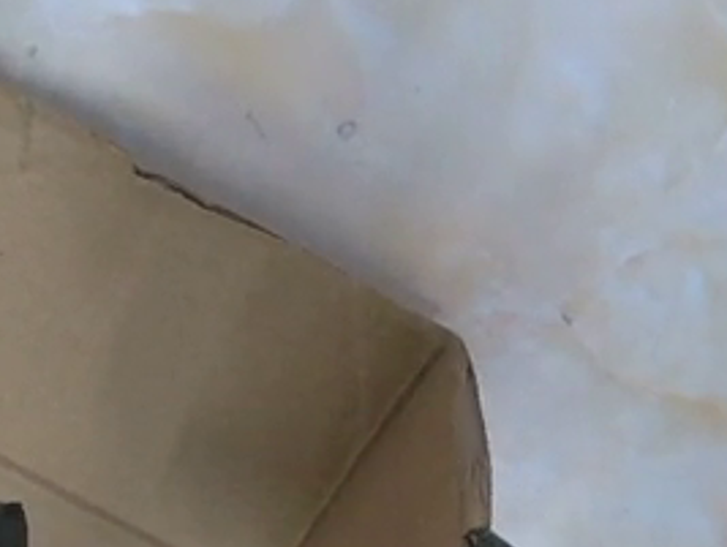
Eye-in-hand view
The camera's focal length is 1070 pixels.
Tell me how far into the scene point [314, 14] sits, measured from the camera. Use centimeters. Just the number.
17.4

What's the distance to point [654, 276] from the camera position? Use centimeters. Just the number.
18.9

Depth reading at point [420, 83]? Use centimeters. Just the number.
17.8

